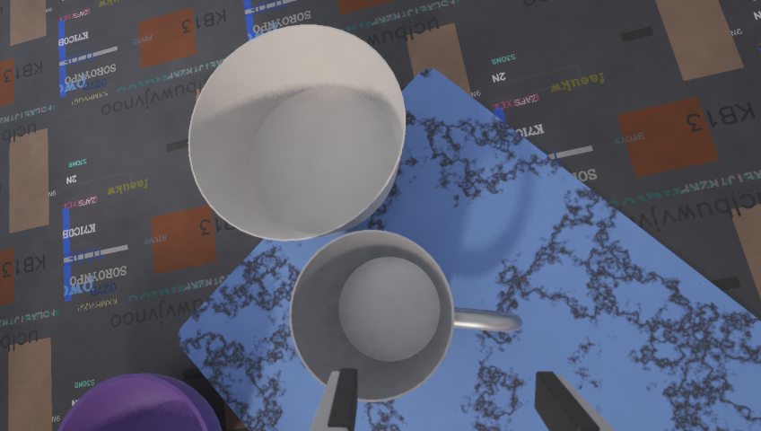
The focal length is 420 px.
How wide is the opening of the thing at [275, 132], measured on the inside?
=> 5.8 inches
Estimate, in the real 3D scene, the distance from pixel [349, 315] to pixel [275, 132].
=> 6.3 inches
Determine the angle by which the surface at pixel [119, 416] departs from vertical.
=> 39°
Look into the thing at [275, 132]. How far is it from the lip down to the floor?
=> 2.5 inches
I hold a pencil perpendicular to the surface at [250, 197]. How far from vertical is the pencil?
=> 79°
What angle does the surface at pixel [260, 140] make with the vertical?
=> 89°
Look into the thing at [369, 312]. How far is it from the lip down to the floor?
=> 3.0 inches
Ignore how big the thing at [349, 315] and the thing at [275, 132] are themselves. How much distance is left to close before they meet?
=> 0.3 inches
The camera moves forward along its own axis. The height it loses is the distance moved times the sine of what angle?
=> 76°
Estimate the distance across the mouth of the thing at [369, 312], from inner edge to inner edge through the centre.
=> 3.6 inches
